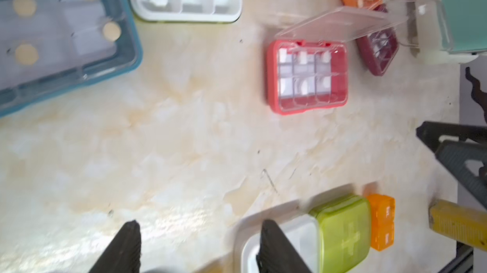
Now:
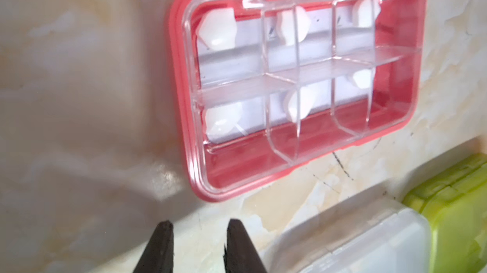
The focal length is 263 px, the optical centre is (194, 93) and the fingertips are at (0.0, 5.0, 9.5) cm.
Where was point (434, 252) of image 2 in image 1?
[322, 244]
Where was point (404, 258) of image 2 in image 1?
[304, 241]
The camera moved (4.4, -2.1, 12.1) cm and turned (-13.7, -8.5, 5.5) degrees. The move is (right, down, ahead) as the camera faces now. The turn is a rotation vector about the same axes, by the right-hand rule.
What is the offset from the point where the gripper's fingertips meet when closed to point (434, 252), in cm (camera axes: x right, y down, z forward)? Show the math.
Match in image 1: (322, 244)
Lens distortion: small
Corrected for the turn = (322, 244) rotated by (13.7, 8.5, -5.5) degrees = (370, 164)
Shift in y = 164 − 252 = -88 px
Pixels from centre = 164 − 93 = 71 px
Depth = (focal length × move down − pixels from centre × move ahead) / shift = (263 × (-2.1) − 71 × 12.1) / (-88) = (-552.3 − 859.1) / (-88) = -1411.4 / (-88) = 16.0 cm
Right of the camera ≈ 14.6 cm
Down from the camera ≈ 9.2 cm
Offset = (right, down, depth) − fingertips = (14.6, 9.2, 16.0) − (0.0, 5.0, 9.5) = (14.6, 4.2, 6.5) cm
Between the fingers? no
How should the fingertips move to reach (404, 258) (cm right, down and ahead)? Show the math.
Match in image 1: (304, 241)
Lens distortion: small
Corrected for the turn = (304, 241) rotated by (13.7, 8.5, -5.5) degrees = (351, 162)
Shift in y = 162 − 258 = -96 px
Pixels from centre = 162 − 93 = 69 px
Depth = (focal length × move down − pixels from centre × move ahead) / shift = (263 × (-2.1) − 69 × 12.1) / (-96) = (-552.3 − 834.9) / (-96) = -1387.2 / (-96) = 14.5 cm
Right of the camera ≈ 11.6 cm
Down from the camera ≈ 8.6 cm
Offset = (right, down, depth) − fingertips = (11.6, 8.6, 14.5) − (0.0, 5.0, 9.5) = (11.6, 3.6, 5.0) cm
Between the fingers? no
